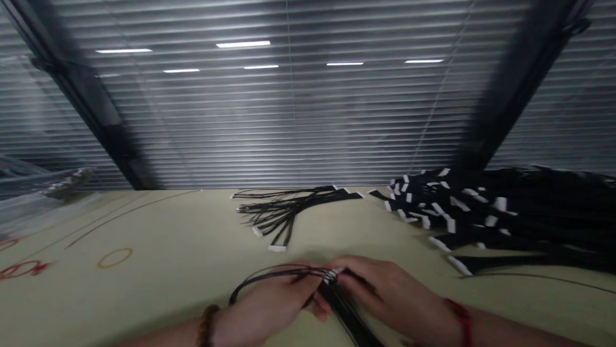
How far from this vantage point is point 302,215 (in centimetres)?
38.5

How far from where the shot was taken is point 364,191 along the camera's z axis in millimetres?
502

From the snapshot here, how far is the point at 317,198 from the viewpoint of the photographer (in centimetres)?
46.5

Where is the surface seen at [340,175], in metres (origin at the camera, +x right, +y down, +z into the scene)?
(0.109, 0.010, 0.573)

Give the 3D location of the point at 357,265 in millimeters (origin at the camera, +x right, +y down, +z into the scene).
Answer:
(57, 142, 201)

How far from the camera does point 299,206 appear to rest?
1.396ft

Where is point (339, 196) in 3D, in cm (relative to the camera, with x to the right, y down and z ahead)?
(8.6, 8.6, 47.2)

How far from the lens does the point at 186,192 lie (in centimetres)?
48.7

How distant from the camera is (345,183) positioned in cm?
54.4

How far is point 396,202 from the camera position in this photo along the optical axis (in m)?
0.411

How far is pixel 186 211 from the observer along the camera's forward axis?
0.390m

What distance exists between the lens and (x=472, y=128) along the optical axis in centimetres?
51.1
